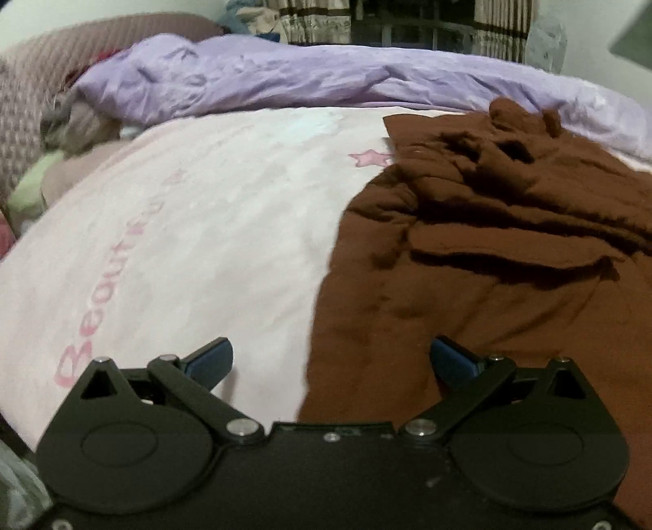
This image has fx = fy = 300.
When the lilac duvet at column 326, row 85 and the pink sheet at column 195, row 228 are compared by distance to the camera, the closer is the pink sheet.
Seen from the camera, the surface at column 334, row 330 lies at a depth of 145 millimeters.
The additional distance from the camera to the surface at column 435, row 47, beyond the surface at column 259, row 173, is 2256 millimeters.
The surface at column 413, row 36 sits 2575 millimeters from the camera.
